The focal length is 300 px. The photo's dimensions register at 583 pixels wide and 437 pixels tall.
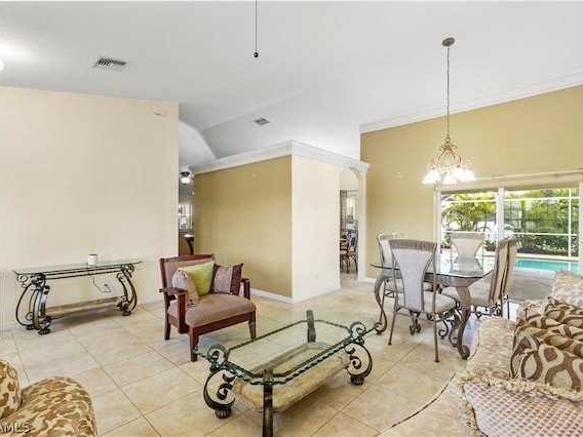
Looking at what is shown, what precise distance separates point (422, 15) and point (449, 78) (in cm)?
173

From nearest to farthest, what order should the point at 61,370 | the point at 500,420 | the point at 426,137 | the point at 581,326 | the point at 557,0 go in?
the point at 500,420 → the point at 581,326 → the point at 61,370 → the point at 557,0 → the point at 426,137

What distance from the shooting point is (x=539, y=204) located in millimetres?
4726

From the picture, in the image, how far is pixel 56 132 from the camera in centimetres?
390

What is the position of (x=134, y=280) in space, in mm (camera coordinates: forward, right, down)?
(4514, -2394, 949)

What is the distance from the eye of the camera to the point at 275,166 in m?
4.86

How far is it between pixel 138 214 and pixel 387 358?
3.93 metres

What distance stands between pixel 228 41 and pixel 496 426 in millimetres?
3865

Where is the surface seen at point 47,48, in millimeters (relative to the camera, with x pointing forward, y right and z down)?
(3090, -2567, -1790)

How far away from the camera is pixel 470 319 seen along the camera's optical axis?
13.1ft

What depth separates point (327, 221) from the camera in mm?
5351

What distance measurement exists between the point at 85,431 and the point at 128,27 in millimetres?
3369

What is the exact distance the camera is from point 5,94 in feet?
11.8

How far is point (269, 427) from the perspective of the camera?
1745 millimetres

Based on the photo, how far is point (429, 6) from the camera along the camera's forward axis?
120 inches

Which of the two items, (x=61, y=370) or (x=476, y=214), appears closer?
(x=61, y=370)

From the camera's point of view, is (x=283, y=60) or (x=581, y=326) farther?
(x=283, y=60)

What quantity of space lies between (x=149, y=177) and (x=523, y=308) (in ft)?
15.5

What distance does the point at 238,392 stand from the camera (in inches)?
77.5

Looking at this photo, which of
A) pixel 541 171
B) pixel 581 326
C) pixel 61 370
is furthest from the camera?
pixel 541 171

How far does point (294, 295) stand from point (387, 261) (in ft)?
4.96

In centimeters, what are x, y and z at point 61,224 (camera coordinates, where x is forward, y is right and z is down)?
(392, -308, 7)

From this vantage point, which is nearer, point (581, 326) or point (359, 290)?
point (581, 326)
